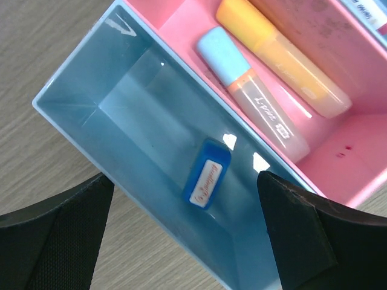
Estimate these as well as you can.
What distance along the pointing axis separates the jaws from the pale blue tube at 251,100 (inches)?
2.1 inches

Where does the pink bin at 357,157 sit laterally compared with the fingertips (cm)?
10.5 centimetres right

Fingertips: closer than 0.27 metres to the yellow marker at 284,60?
yes

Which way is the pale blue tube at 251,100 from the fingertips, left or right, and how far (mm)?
45 millimetres right

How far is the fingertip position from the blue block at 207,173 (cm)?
2.2 centimetres

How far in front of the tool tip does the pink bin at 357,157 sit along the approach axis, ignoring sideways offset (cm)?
0.6 centimetres

